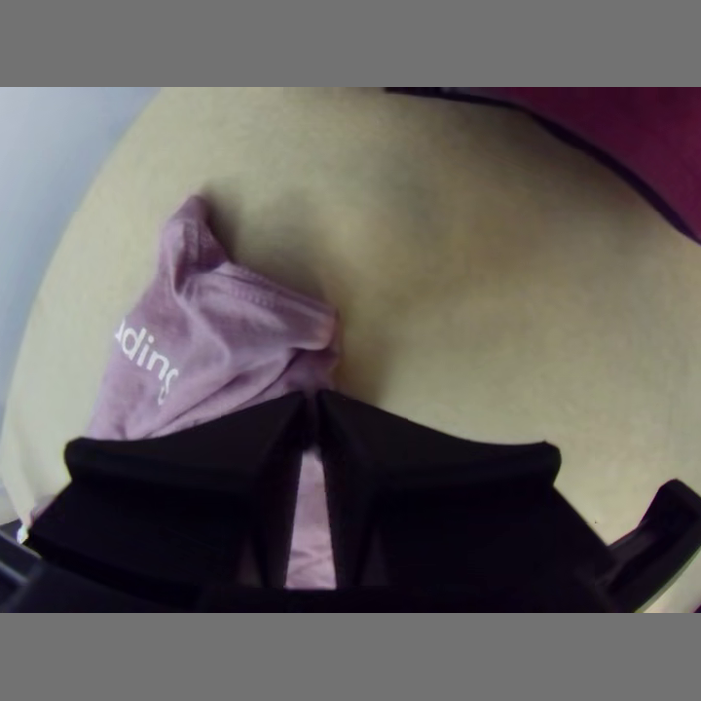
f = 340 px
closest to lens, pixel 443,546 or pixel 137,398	Pixel 443,546
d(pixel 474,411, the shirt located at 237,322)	0.10 meters
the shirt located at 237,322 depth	0.13 meters
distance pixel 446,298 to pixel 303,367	0.06 meters
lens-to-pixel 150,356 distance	0.14 meters
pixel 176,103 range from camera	0.15 meters
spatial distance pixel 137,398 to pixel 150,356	0.03 meters
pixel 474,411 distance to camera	0.13 meters
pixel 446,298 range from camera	0.12 meters
